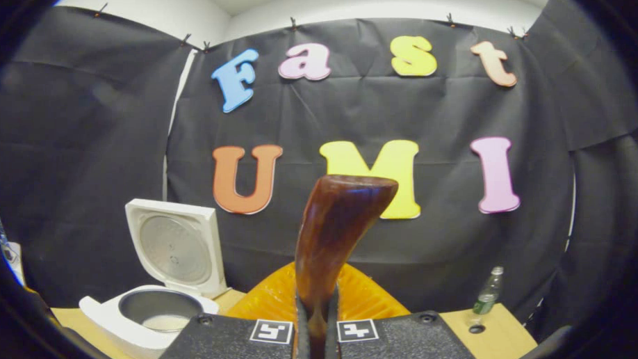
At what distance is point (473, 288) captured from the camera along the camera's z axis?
0.56 metres

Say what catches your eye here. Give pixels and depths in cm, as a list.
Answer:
- wooden spoon (334, 230): 7.4 cm

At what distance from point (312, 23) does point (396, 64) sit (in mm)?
502

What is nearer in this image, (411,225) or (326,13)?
(411,225)

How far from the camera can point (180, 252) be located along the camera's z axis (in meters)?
0.35

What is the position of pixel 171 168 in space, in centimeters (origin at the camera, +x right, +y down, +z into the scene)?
(-66.8, -5.0, 85.4)

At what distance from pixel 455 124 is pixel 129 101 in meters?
1.34

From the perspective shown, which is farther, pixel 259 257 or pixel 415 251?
pixel 259 257

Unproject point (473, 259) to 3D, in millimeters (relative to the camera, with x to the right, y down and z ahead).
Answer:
(534, 317, 586)

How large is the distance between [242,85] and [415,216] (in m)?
0.92

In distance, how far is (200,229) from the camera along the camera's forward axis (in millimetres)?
342

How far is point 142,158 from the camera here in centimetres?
73.7

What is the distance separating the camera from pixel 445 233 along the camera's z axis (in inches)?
24.85

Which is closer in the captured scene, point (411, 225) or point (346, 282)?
point (346, 282)

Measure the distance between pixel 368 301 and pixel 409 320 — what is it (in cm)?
2.8

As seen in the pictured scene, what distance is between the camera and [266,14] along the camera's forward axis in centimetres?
129.4

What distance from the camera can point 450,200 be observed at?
64.7 cm

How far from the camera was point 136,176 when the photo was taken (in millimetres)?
710
